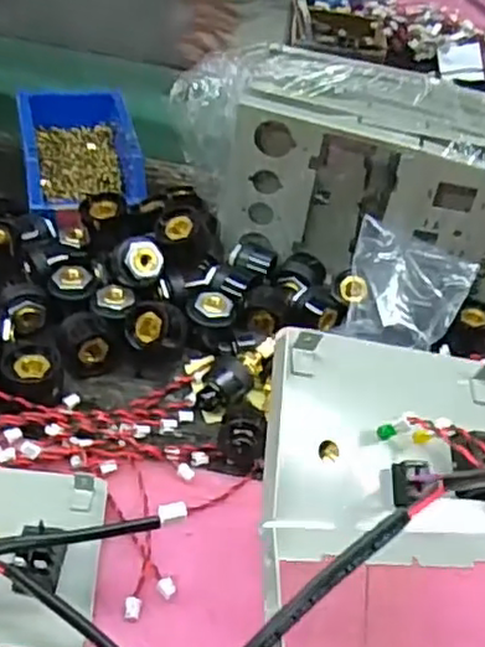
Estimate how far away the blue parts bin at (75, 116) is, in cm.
67.2
